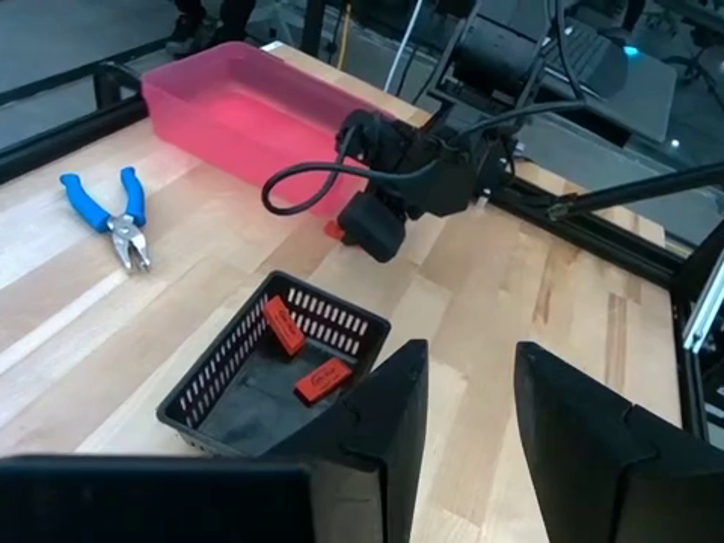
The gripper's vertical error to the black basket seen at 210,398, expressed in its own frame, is 15.7 cm down.
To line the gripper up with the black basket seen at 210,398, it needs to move 17.2 cm left.
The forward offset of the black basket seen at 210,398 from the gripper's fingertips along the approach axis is 21.6 cm.
